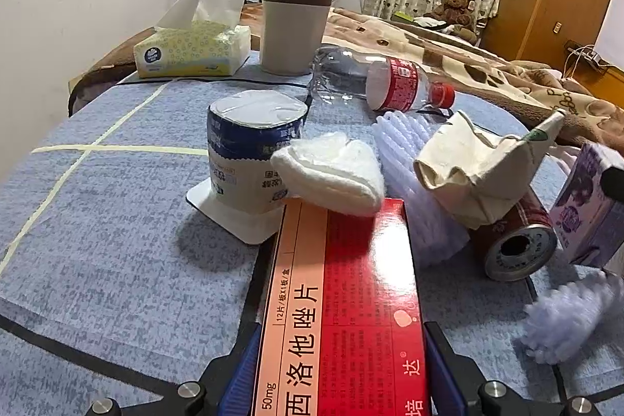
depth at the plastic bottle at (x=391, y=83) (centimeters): 25.8
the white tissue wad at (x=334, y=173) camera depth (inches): 4.6
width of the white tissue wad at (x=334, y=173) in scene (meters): 0.044
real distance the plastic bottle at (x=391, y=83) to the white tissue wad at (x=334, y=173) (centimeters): 19.2
